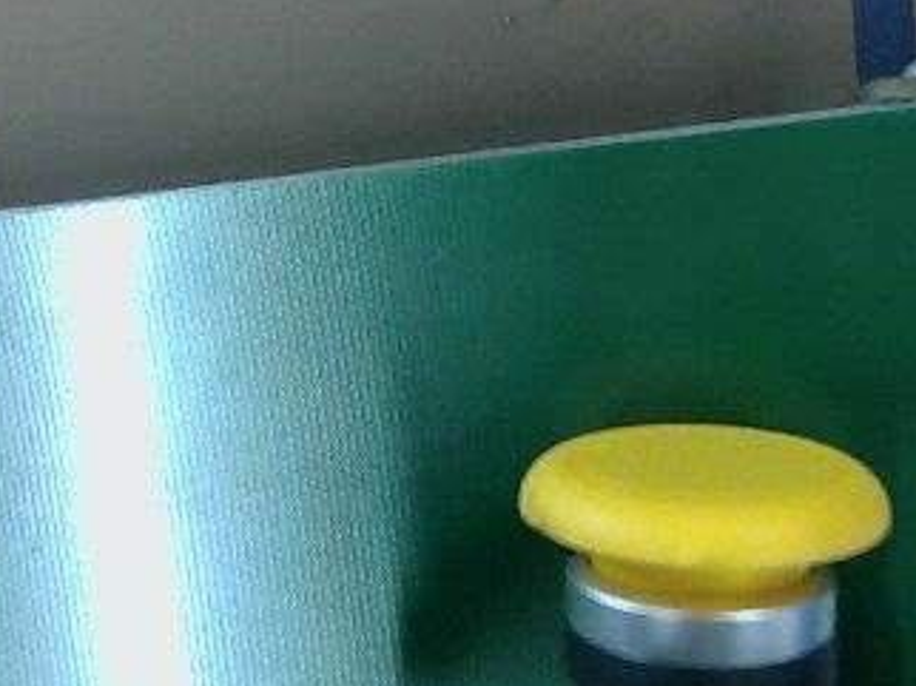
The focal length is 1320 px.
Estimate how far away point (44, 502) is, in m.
0.173
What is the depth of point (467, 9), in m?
0.234
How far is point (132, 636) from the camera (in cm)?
17.3
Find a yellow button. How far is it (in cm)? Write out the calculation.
Position in the image: (689, 516)
Opposite edges: (524, 516), (888, 516)
Apparent size = 888 − 524 = 364 px
Physical size ≈ 4.2 cm
Depth = focal length × physical size / apparent size = 1320 × 4.2 / 364 = 15.2 cm
